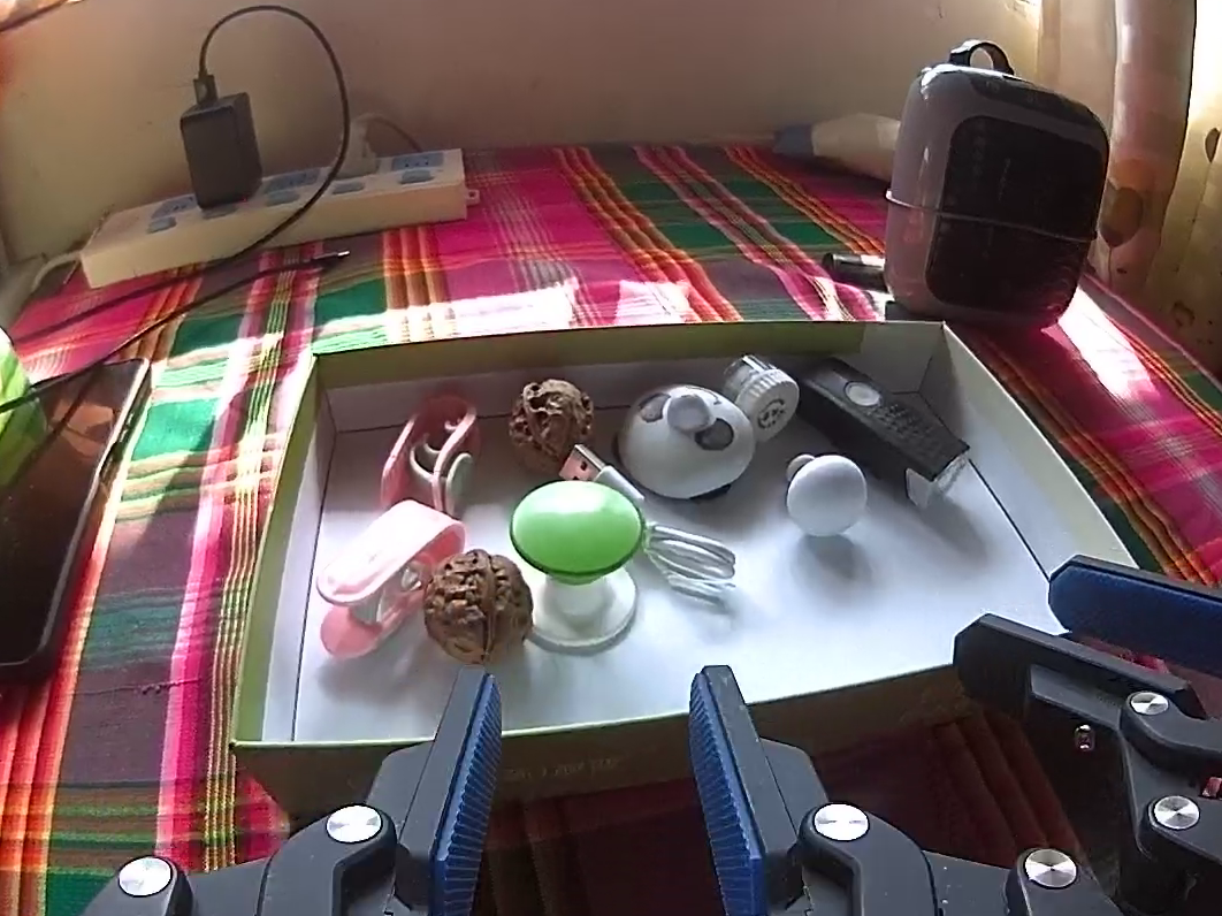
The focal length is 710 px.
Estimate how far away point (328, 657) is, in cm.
17.8
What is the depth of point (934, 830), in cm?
14.9
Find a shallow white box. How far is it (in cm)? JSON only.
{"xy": [833, 636], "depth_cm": 19.0}
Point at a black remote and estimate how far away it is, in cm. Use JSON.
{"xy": [891, 434], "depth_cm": 22.0}
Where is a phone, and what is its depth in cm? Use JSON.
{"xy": [2, 585], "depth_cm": 17.9}
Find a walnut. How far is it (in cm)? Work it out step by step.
Position in the image: (475, 610)
Edges: (424, 607), (532, 607)
Span in the image = 532 − 424 = 108 px
Physical span ≈ 2.7 cm
Distance = focal length × physical span / span in the image = 710 × 2.7 / 108 = 17.8 cm
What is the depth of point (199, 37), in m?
0.362
